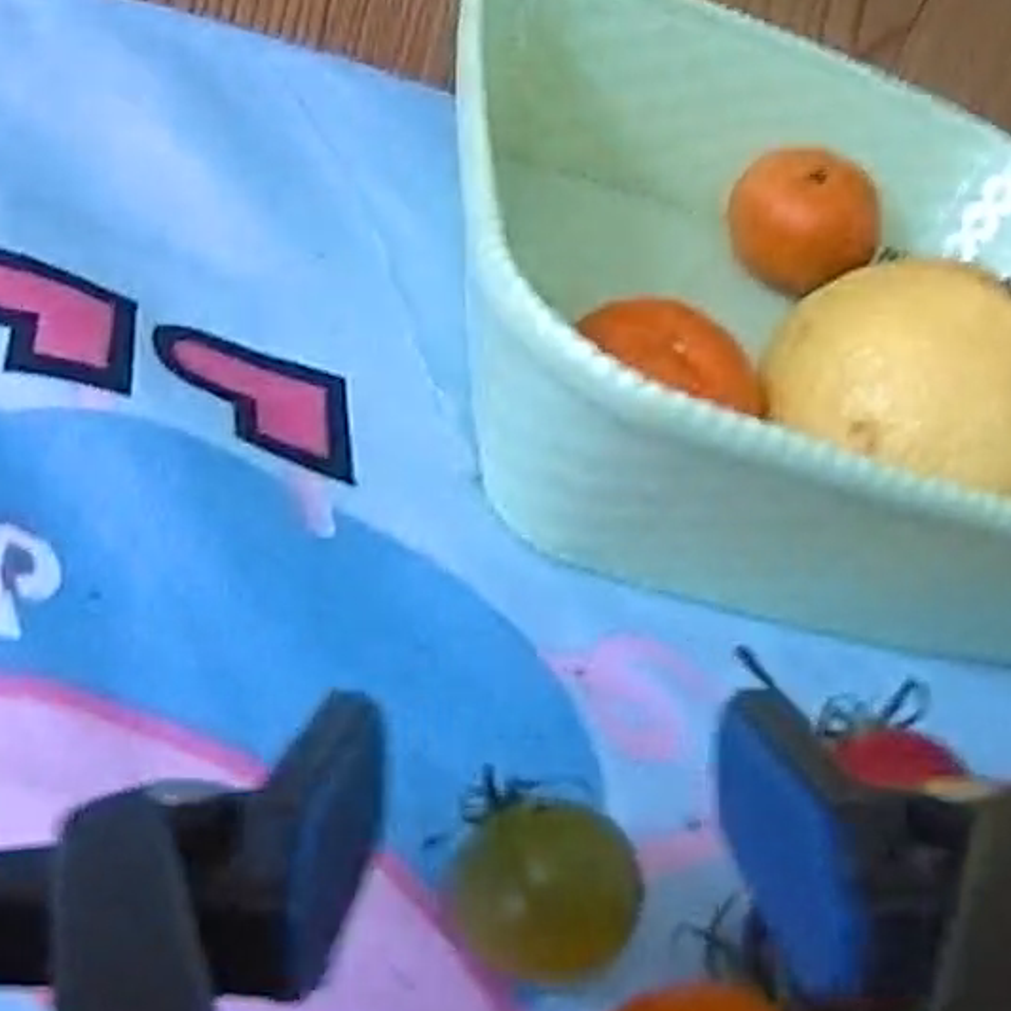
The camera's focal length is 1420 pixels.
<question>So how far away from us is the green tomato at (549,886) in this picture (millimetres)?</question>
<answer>178 mm</answer>
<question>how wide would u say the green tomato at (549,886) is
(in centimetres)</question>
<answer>2.7 cm</answer>
